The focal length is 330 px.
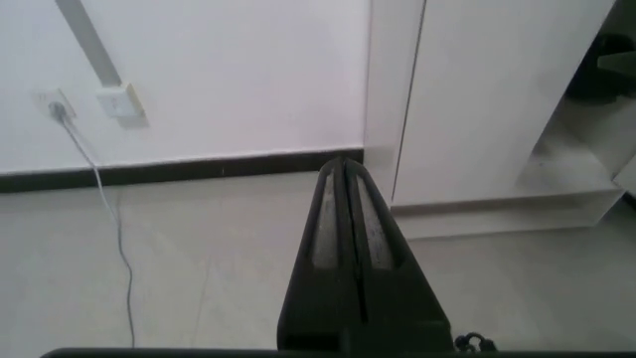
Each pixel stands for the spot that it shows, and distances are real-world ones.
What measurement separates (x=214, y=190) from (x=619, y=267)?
2.801 ft

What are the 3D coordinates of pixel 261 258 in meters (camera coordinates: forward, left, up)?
(0.641, 0.109, -0.148)

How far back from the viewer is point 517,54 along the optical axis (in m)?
0.39

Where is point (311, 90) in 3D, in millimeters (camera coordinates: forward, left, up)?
(655, 10, 189)

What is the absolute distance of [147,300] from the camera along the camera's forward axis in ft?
1.93

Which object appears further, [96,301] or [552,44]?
[96,301]

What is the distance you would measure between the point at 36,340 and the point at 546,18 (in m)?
0.90

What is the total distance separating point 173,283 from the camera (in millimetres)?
610

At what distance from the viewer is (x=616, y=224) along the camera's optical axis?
2.216ft

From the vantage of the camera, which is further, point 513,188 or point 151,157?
point 151,157

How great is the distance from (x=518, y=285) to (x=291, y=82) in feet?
1.90

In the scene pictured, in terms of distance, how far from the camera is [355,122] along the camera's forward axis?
2.344ft

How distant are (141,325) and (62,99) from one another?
0.46 metres

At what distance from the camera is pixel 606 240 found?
0.65 m

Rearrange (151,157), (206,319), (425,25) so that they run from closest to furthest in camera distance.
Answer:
(425,25)
(206,319)
(151,157)

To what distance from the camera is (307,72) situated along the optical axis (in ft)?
2.06

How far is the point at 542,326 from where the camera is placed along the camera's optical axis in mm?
538

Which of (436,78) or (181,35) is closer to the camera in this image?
(436,78)

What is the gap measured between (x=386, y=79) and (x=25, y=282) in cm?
77.4

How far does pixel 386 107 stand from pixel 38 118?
0.69 m

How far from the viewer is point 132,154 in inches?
28.51

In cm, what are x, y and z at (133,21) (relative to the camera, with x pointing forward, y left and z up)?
(54.6, 31.4, 27.9)

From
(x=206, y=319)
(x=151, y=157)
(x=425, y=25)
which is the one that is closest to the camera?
(x=425, y=25)
